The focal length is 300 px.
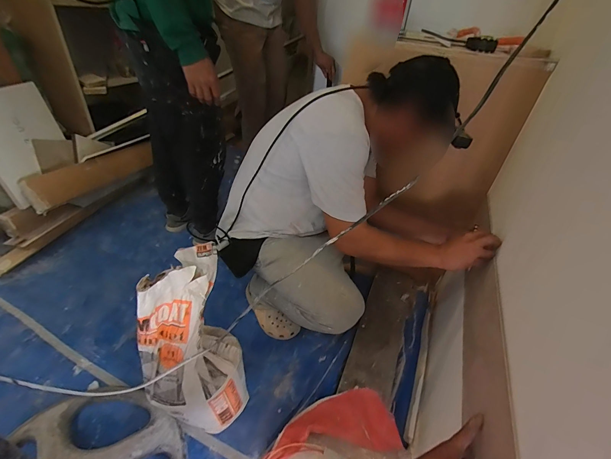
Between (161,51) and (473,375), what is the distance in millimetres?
1124

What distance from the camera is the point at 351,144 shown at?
674 mm

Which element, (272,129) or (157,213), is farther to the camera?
(157,213)

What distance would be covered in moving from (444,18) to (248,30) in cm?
93.5

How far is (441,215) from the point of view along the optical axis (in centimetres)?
102.3

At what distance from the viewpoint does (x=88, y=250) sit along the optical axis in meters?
1.305

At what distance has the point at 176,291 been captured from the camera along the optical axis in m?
0.632

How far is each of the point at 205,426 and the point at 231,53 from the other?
4.646 ft

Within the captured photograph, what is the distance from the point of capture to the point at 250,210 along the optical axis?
884 mm

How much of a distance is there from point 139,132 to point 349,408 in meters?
1.700

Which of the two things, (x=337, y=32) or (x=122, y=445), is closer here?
(x=122, y=445)

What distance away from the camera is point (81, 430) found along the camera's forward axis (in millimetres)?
790

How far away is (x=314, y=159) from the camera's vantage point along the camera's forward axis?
0.715 metres

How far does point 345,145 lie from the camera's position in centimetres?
67.4

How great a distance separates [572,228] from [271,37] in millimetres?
1362

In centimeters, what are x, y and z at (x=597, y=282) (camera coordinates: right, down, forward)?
(49.0, 8.9, 49.8)

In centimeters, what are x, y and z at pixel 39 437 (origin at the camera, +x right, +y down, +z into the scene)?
(-66.7, 51.9, 74.6)

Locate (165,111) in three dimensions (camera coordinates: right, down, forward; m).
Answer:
(-0.473, -0.397, 1.003)

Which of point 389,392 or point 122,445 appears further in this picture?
point 389,392

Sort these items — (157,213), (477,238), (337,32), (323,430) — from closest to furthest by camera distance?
1. (477,238)
2. (323,430)
3. (337,32)
4. (157,213)

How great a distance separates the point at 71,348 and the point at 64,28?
1274mm

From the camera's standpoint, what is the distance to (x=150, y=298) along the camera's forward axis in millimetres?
574

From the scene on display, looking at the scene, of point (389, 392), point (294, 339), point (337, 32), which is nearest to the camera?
point (389, 392)
